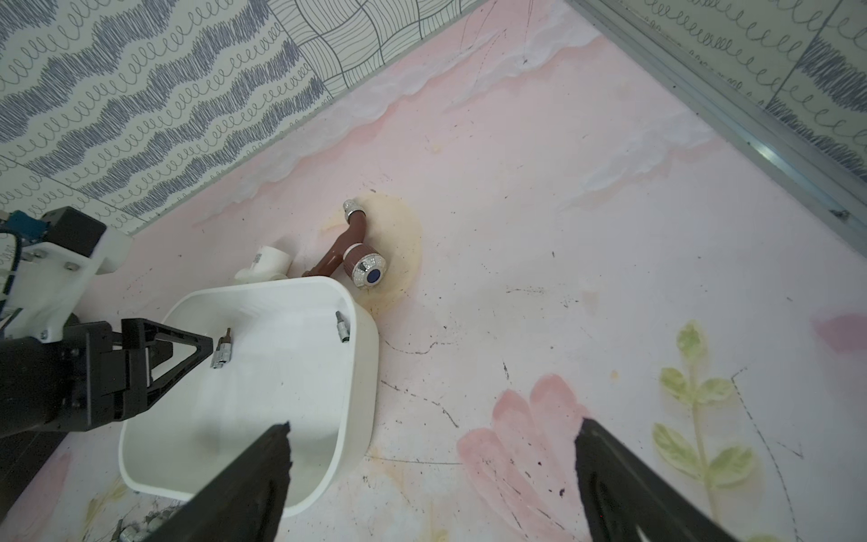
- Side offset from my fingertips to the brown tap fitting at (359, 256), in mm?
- 71mm to the left
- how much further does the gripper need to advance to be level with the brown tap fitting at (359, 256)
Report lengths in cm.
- 20.7cm
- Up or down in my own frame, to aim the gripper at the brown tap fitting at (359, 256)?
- down
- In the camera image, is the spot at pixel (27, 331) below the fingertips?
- no
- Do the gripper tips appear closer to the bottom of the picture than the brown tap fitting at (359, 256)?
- yes
